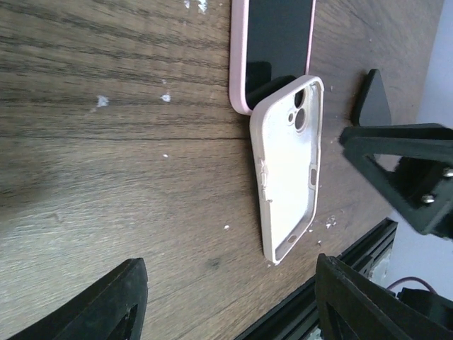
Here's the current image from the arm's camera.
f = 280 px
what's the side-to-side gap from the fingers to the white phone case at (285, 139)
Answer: Right 0.041 metres
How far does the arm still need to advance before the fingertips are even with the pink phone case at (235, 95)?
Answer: 0.100 metres
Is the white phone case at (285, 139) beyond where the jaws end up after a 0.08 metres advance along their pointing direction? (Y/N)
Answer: Y
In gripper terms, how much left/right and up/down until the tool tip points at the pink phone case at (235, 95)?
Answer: Right 0.003 metres, up 0.043 metres
